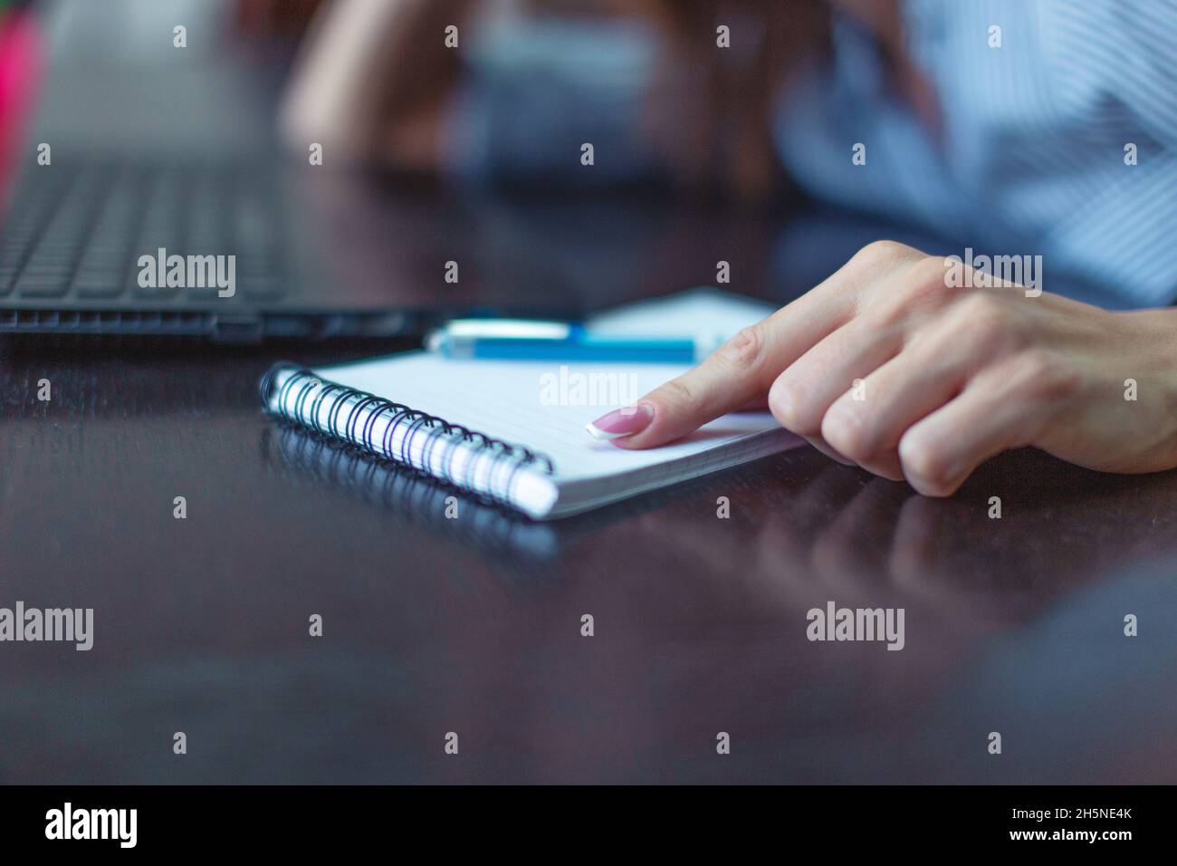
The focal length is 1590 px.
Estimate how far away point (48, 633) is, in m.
0.348
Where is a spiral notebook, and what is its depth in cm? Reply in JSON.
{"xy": [506, 428], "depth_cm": 43.2}
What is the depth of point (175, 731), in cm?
32.4
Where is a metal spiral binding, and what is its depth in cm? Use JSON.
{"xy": [398, 420], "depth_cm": 42.2}
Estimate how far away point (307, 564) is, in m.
0.376
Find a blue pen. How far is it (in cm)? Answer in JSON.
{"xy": [558, 343], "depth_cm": 50.8}
